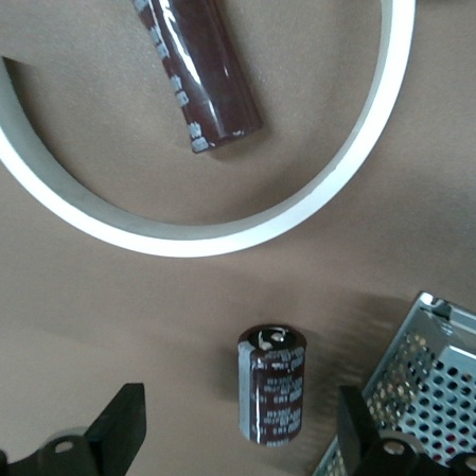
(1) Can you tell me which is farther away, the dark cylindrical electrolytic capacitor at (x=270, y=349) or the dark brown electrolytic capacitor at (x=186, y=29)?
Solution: The dark cylindrical electrolytic capacitor is more distant.
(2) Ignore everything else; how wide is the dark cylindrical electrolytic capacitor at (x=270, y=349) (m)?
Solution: Approximately 0.027m.
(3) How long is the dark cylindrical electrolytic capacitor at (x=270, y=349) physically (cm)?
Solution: It measures roughly 5.3cm.
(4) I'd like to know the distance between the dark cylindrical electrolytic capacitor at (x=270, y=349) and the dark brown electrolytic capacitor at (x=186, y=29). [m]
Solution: Roughly 0.125m in a straight line.
